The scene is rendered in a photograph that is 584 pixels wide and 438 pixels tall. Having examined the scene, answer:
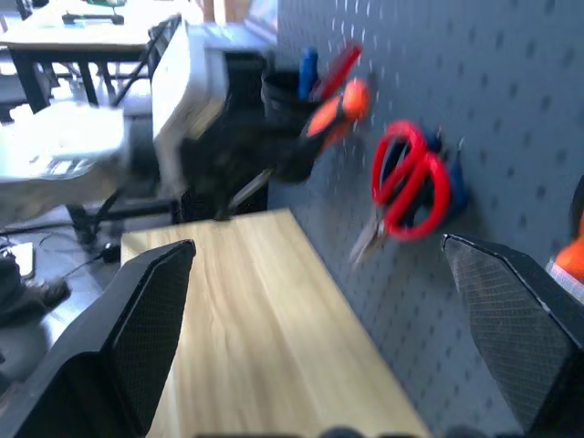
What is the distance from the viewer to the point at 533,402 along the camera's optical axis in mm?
69

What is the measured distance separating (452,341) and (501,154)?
6.49 inches

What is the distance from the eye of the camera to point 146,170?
0.25 m

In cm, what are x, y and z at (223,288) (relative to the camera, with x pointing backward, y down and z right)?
(-49.7, 9.7, -8.9)

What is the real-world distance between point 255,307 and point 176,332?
39.4cm

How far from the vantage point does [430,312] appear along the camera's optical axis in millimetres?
327

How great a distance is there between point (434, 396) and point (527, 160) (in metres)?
0.24

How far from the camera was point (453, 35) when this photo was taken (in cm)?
25.5

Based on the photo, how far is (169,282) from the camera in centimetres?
8.6

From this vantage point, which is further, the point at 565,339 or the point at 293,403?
the point at 293,403

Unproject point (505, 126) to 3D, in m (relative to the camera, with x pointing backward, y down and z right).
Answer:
(-0.226, -0.059, 0.138)

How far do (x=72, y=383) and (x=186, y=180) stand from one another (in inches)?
7.94

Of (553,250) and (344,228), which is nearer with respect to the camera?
(553,250)

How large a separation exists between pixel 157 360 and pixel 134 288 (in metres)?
0.02

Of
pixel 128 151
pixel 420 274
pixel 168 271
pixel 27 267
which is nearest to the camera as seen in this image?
pixel 168 271

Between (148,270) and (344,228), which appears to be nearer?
(148,270)

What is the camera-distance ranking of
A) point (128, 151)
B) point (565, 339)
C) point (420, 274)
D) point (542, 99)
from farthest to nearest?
point (420, 274) > point (128, 151) > point (542, 99) > point (565, 339)

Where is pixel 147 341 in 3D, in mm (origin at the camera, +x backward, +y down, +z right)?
(-73, 25, -29)

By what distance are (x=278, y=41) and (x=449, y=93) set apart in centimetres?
39.6

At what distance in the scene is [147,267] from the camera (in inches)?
3.15

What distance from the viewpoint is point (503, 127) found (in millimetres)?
227

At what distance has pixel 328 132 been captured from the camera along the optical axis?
0.889ft

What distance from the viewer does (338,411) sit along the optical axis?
0.37m
